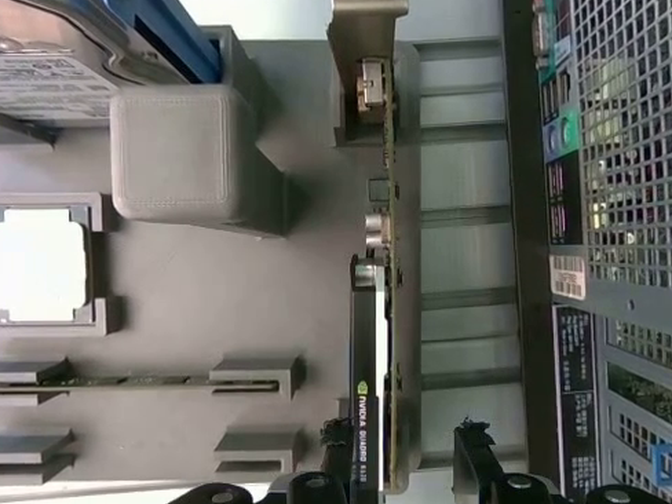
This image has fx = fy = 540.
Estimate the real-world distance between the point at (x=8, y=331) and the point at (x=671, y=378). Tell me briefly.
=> A straight line from the point at (x=8, y=331) to the point at (x=671, y=378) would be 26.6cm long.
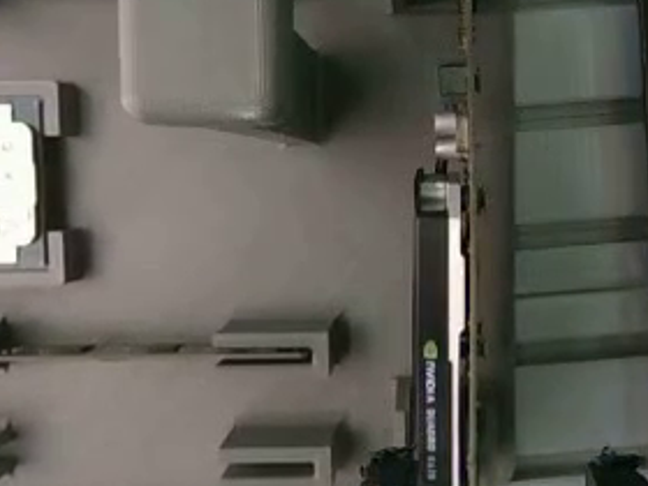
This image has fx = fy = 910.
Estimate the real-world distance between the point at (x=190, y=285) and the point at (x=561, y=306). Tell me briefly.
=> A straight line from the point at (x=190, y=285) to the point at (x=561, y=306) would be 12.4cm long.
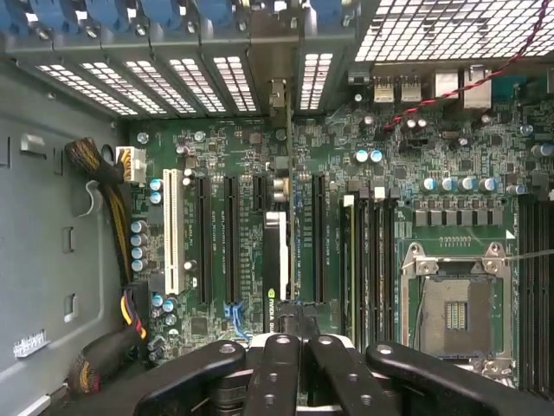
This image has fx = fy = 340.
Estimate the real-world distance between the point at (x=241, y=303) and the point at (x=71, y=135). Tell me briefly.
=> A straight line from the point at (x=241, y=303) to the point at (x=71, y=135) would be 15.1cm long.
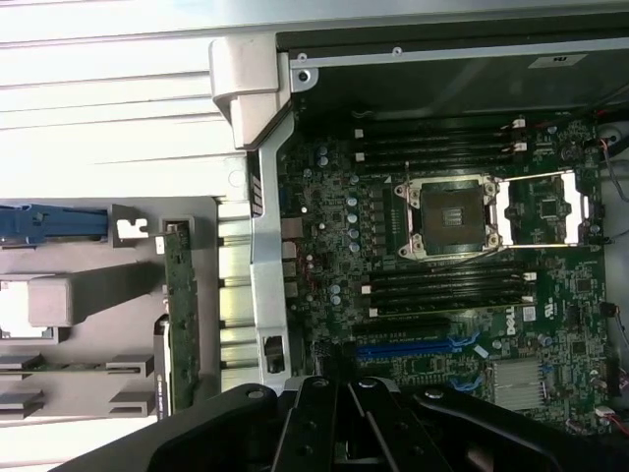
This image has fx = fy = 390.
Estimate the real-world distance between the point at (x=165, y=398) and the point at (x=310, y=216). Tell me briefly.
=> A straight line from the point at (x=165, y=398) to the point at (x=310, y=216) would be 18.8cm long.
